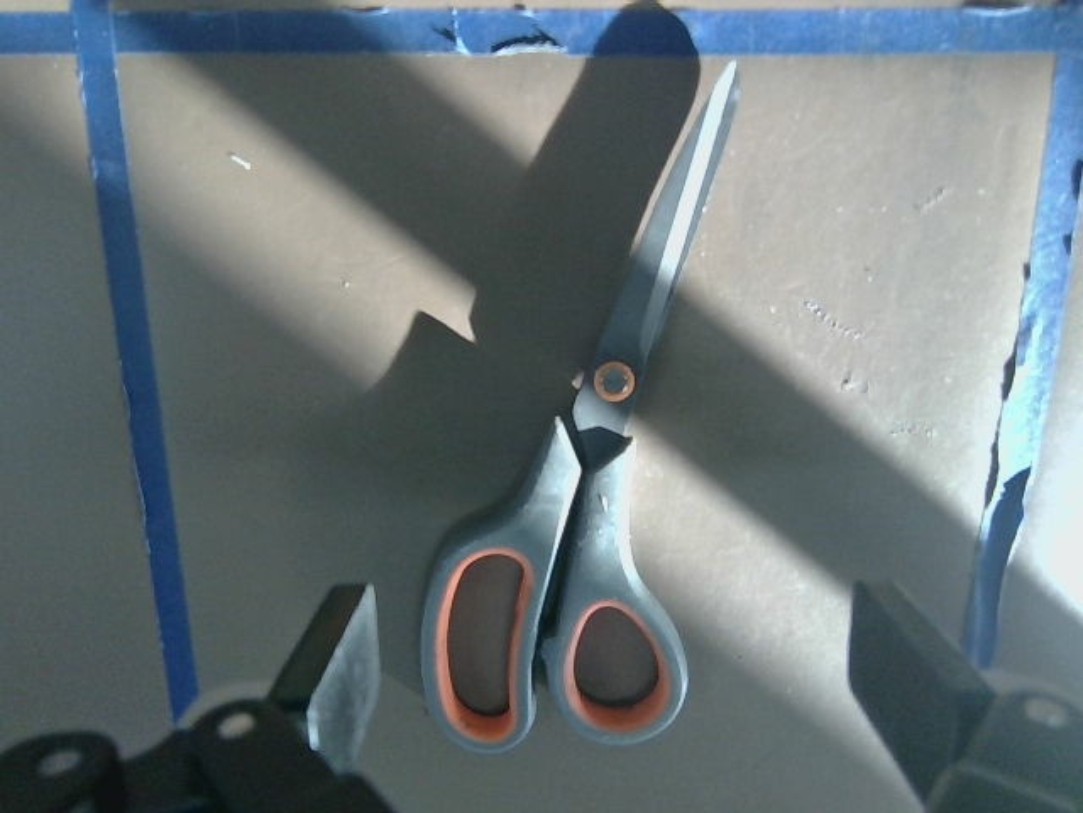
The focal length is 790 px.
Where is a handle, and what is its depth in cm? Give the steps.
Pixel: (510, 549)
Edge pixels: (433, 569), (546, 591)
Span in the image = √((546 - 433)² + (591 - 569)²) = 115 px
Physical span ≈ 3.2 cm
Depth = focal length × physical span / span in the image = 790 × 3.2 / 115 = 22.0 cm
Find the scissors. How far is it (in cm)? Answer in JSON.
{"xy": [577, 593], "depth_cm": 21.3}
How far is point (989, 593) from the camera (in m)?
0.219
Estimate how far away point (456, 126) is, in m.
0.196
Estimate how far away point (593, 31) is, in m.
0.188
